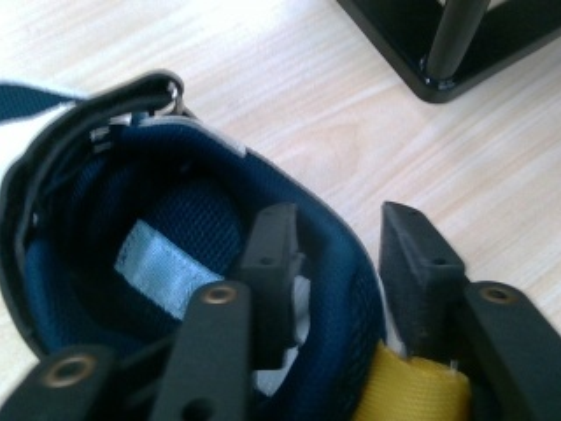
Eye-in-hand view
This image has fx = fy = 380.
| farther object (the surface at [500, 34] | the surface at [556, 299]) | the surface at [500, 34] |
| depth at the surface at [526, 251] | 0.165 m |
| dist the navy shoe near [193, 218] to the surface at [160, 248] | 0.019 m |
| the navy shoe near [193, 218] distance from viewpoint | 0.165 m |
